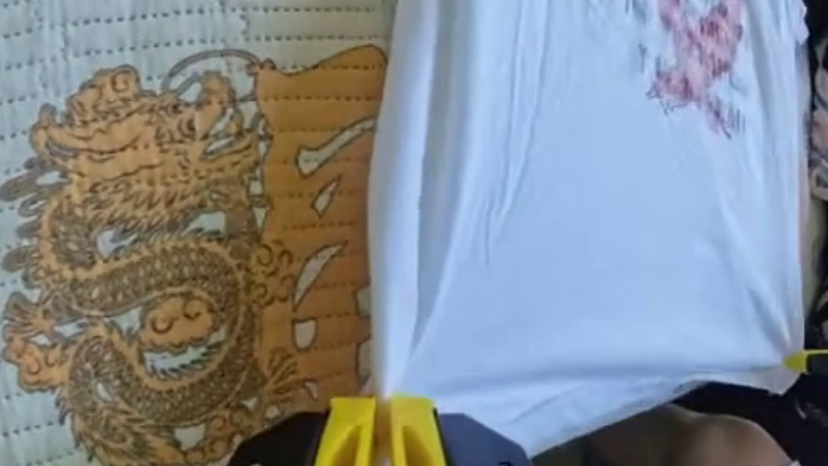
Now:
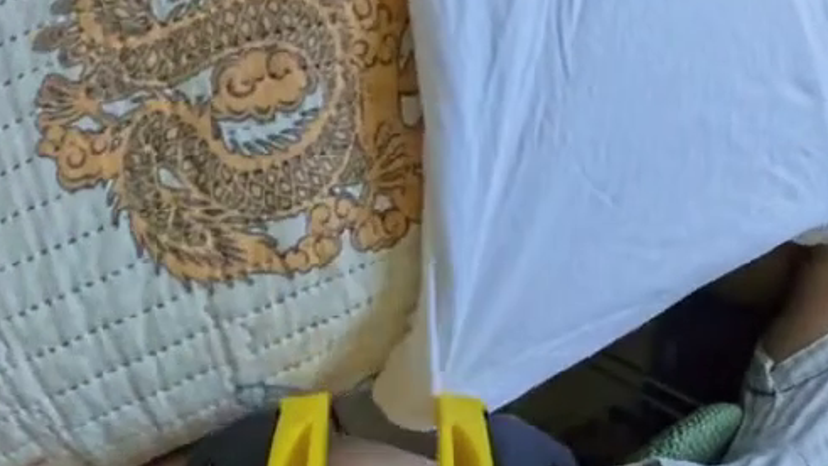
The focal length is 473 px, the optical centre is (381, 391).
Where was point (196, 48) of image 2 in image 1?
[129, 287]
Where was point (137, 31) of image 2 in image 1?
[84, 264]
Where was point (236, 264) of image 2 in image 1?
[149, 458]
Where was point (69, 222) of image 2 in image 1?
[26, 414]
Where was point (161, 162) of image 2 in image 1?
[97, 378]
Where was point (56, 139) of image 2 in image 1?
[18, 348]
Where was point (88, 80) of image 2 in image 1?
[45, 303]
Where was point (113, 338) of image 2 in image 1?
out of view
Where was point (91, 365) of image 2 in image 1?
out of view
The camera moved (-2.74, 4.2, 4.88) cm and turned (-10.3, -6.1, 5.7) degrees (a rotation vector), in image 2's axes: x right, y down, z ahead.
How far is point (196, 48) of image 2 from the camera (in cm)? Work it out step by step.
Same point in image 1: (129, 287)
Lens distortion: too large to triangulate
Depth ≈ 11.2 cm
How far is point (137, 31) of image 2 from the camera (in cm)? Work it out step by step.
Same point in image 1: (84, 264)
Lens distortion: too large to triangulate
Depth ≈ 10.3 cm
